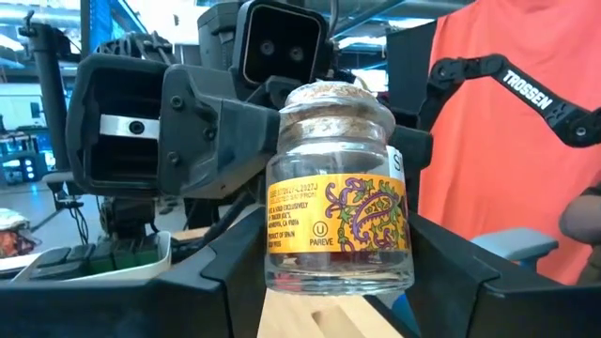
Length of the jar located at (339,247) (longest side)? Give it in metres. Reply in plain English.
The length of the jar located at (339,247) is about 0.058 metres.
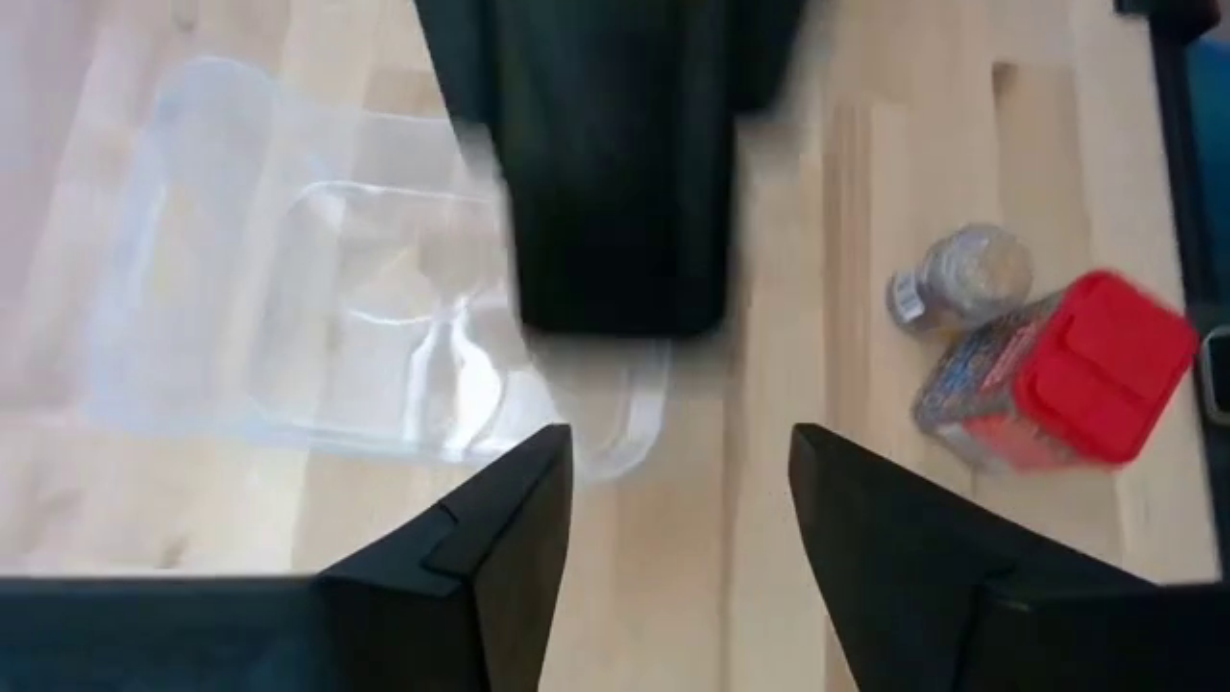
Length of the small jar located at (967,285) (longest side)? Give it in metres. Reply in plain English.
The length of the small jar located at (967,285) is about 0.064 metres.
